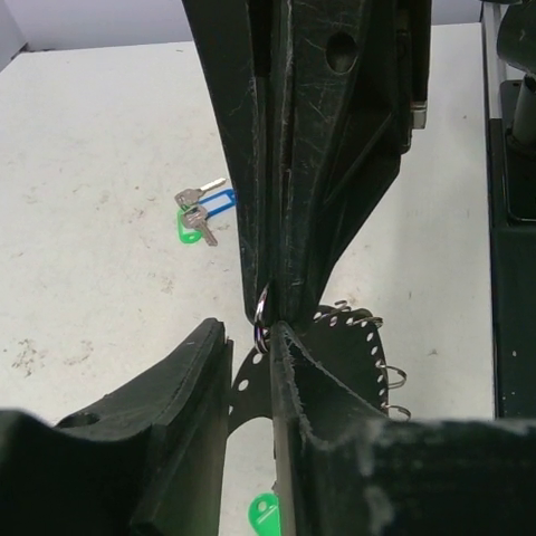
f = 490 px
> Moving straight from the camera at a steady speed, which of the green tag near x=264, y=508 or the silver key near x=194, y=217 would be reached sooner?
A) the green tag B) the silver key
A)
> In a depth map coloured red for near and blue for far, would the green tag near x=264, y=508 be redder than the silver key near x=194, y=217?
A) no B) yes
B)
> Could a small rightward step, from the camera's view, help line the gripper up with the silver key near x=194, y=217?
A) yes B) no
B)
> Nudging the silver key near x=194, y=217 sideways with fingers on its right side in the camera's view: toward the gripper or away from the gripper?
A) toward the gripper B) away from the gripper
B)
